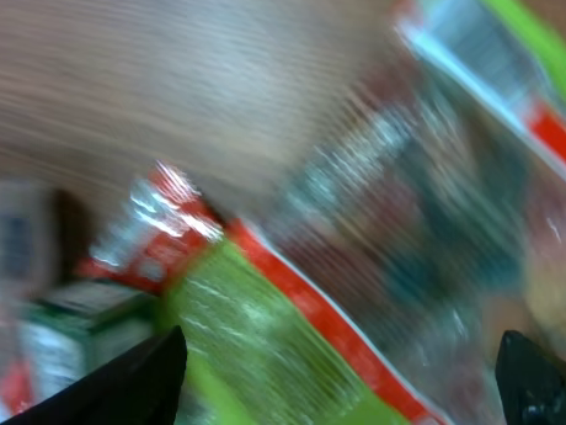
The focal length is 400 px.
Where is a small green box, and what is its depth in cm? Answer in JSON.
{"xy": [83, 325], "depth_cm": 11.2}
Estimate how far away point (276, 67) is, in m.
0.13
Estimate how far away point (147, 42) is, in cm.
14.5
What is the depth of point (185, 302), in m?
0.13
